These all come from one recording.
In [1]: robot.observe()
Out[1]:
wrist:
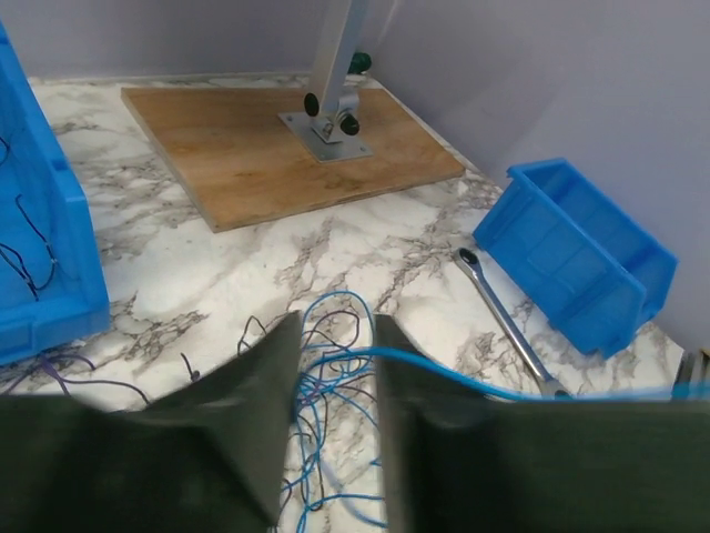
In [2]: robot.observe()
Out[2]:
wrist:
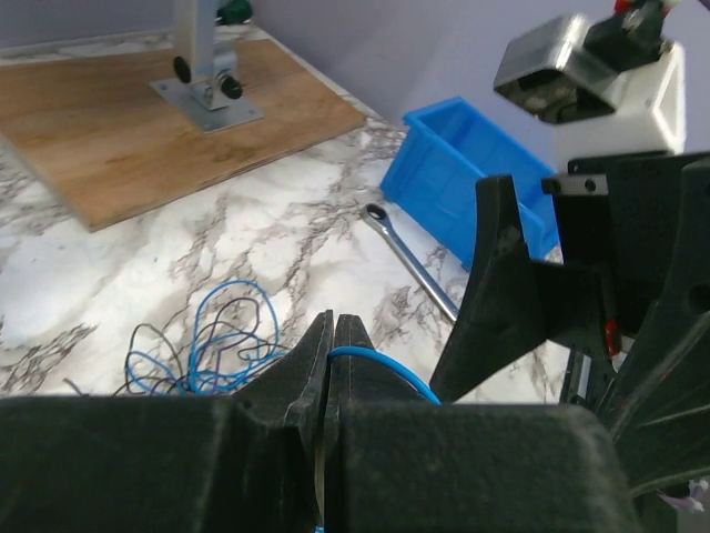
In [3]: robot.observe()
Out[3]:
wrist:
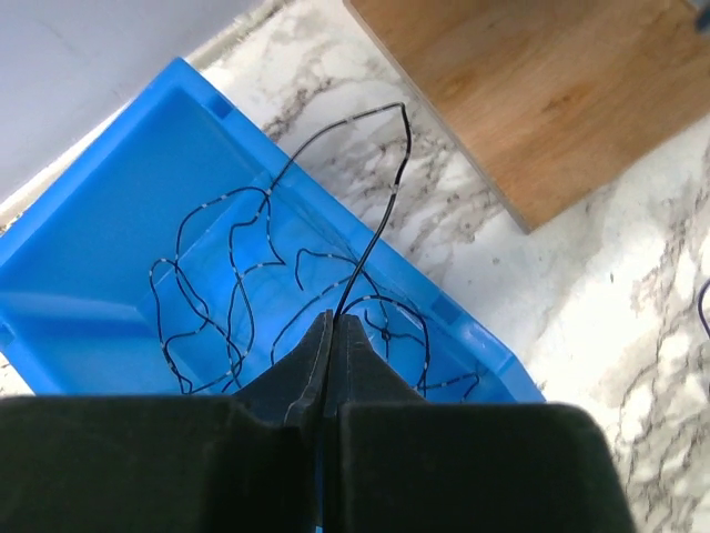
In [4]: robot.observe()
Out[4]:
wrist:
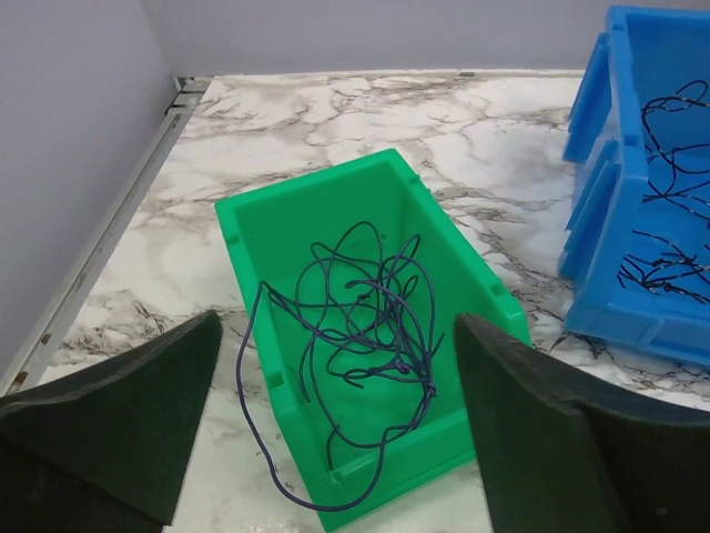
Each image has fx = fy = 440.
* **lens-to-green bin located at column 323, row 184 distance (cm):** 26.9
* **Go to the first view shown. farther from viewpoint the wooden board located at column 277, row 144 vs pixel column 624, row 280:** wooden board located at column 277, row 144
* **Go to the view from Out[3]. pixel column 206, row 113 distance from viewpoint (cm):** 20.2
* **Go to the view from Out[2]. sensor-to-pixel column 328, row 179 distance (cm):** 55.8
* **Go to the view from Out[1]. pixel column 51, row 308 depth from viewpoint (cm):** 25.4
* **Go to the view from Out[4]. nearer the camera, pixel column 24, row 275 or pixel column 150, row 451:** pixel column 150, row 451
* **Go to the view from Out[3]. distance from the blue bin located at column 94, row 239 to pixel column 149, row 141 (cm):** 6.1
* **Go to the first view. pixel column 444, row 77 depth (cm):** 76.0
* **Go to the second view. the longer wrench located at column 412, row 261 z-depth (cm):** 51.2
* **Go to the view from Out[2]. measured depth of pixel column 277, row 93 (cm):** 61.4
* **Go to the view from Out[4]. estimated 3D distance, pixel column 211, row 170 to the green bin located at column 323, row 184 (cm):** 18.1
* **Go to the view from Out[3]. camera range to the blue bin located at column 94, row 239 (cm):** 22.8
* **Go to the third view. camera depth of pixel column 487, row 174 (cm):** 27.9
